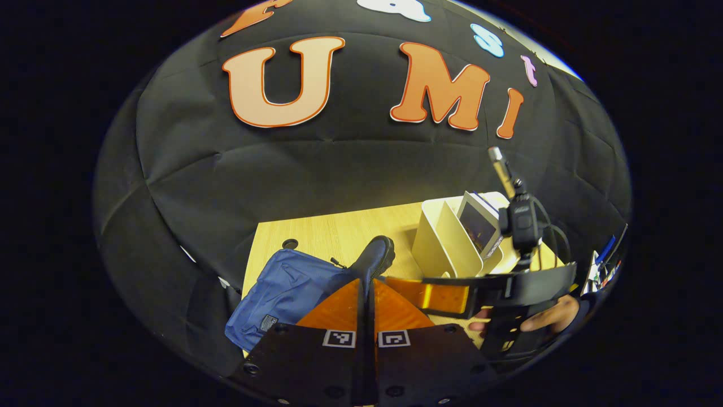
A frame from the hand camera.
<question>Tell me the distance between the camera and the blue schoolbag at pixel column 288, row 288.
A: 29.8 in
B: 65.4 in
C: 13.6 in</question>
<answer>C: 13.6 in</answer>
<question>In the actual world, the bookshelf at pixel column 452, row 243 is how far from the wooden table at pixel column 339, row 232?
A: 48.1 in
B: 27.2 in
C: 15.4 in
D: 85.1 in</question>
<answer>C: 15.4 in</answer>
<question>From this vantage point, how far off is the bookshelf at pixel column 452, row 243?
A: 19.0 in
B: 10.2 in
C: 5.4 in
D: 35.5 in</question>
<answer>A: 19.0 in</answer>
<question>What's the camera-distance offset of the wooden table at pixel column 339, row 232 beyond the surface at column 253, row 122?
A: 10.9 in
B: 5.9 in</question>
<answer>A: 10.9 in</answer>
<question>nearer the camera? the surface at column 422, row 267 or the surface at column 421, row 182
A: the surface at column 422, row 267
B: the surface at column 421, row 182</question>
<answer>A: the surface at column 422, row 267</answer>
